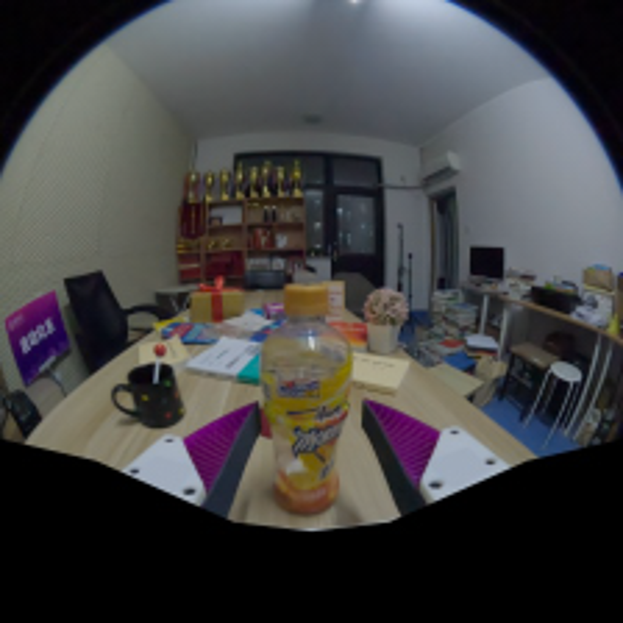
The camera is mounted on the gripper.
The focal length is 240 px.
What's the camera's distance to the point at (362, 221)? 3.62 m
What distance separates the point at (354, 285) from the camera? 3.05 m
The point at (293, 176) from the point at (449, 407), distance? 3.54 m
